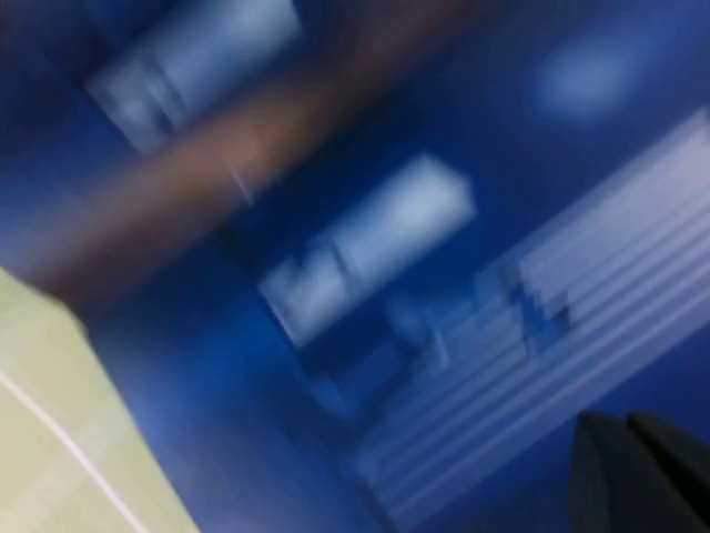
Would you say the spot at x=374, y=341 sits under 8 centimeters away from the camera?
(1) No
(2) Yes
(1) No
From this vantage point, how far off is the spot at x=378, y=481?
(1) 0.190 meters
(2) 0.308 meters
(1) 0.190 meters
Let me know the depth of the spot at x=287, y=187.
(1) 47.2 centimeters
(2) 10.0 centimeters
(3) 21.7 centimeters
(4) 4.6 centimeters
(3) 21.7 centimeters
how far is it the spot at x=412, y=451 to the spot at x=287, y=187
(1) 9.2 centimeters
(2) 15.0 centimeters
(1) 9.2 centimeters
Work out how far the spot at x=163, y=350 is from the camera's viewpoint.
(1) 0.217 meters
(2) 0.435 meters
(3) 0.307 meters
(1) 0.217 meters
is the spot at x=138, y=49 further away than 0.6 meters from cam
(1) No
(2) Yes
(1) No
